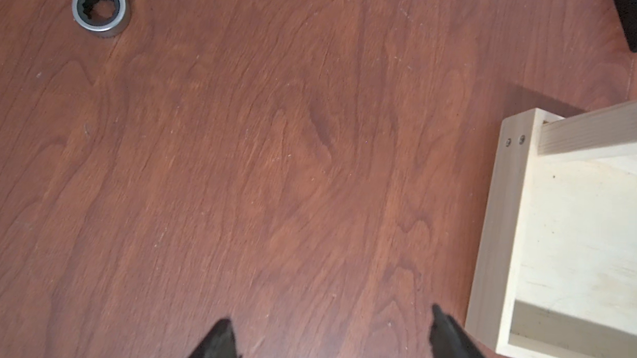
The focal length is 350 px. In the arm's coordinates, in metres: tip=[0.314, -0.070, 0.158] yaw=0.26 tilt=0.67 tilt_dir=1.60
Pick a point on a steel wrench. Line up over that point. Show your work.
Steel wrench: pixel (98, 3)
Going straight down, the gripper lands at: (300, 251)
Offset right in the image ≈ -0.143 m
Offset up in the image ≈ 0.160 m
Image right, in the arm's axes = (cos(yaw), sin(yaw)) = (cos(0.26), sin(0.26)) = (0.966, 0.257)
Image up, in the arm's axes = (-sin(yaw), cos(yaw)) = (-0.257, 0.966)
Move = offset right × image right + offset up × image up = -0.143 × (0.966, 0.257) + 0.160 × (-0.257, 0.966) = (-0.179, 0.118) m
New position = tip + move = (0.314, -0.070) + (-0.179, 0.118) = (0.135, 0.048) m
Distance to move = √((-0.179)² + 0.118²) = 0.214 m
Already lined up (within 0.02 m)? 0.214 ≥ 0.02, so no
